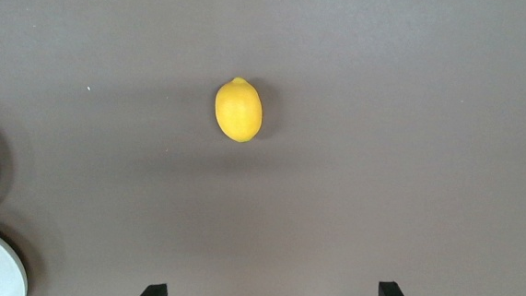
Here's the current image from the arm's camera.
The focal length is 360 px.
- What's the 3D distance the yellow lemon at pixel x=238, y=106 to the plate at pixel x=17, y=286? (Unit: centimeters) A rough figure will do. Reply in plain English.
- The straight-line distance between the yellow lemon at pixel x=238, y=106 and the plate at pixel x=17, y=286 is 51 cm.
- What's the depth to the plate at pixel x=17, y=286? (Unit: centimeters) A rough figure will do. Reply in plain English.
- The plate at pixel x=17, y=286 lies at roughly 61 cm from the camera.
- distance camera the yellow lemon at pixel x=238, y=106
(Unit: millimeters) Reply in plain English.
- The range from the camera to the yellow lemon at pixel x=238, y=106 is 485 mm.
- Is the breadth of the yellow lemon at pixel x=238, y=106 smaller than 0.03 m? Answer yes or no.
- no
